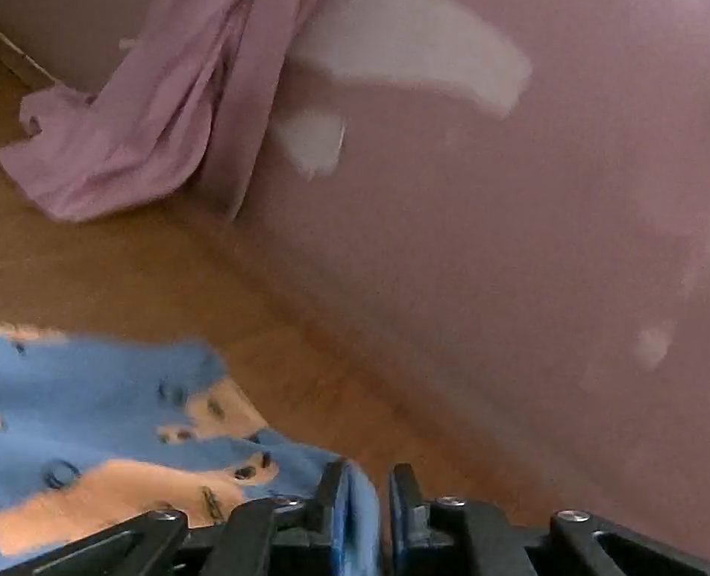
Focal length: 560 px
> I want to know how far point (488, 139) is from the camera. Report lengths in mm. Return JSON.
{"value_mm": 448}
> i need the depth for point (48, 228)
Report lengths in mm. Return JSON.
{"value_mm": 381}
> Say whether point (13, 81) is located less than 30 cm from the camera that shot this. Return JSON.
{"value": false}
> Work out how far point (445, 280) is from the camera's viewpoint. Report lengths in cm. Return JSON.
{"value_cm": 47.6}
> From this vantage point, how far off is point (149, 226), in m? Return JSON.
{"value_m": 0.454}
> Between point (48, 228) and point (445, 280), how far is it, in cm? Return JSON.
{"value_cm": 33.0}
